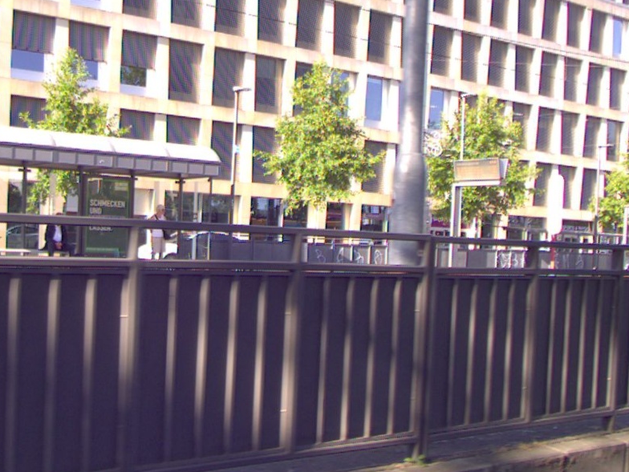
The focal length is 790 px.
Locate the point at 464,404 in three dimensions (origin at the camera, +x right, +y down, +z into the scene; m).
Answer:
(0.66, 0.74, 3.74)

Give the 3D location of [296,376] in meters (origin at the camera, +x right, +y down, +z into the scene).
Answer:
(-0.07, 0.52, 3.05)

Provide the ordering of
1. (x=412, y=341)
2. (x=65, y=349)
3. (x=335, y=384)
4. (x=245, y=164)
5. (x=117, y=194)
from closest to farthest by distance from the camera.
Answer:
(x=65, y=349) → (x=335, y=384) → (x=412, y=341) → (x=117, y=194) → (x=245, y=164)

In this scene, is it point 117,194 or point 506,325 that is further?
point 117,194

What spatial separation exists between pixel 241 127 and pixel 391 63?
3985 centimetres

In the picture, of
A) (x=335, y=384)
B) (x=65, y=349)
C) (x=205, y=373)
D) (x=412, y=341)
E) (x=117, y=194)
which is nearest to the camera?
(x=65, y=349)

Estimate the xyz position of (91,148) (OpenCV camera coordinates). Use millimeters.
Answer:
(-4771, -1824, 16411)

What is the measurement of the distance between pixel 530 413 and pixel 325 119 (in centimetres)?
3296

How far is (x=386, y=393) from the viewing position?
11.3 ft

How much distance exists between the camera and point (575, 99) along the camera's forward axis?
62.4m

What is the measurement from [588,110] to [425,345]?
64.1 metres

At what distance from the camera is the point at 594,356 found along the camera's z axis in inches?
172

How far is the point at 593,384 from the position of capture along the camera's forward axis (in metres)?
4.35

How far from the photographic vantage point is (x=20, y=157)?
55.7ft

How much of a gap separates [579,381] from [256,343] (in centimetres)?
204

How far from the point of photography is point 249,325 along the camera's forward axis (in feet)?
9.64

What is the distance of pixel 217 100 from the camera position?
138 feet

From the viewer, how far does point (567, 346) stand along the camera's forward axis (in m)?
4.25

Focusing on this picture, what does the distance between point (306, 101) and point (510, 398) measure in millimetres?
34579

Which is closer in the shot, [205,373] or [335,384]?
[205,373]

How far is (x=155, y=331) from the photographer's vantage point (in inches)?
105

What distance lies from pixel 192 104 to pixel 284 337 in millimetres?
39017

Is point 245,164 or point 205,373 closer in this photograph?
point 205,373
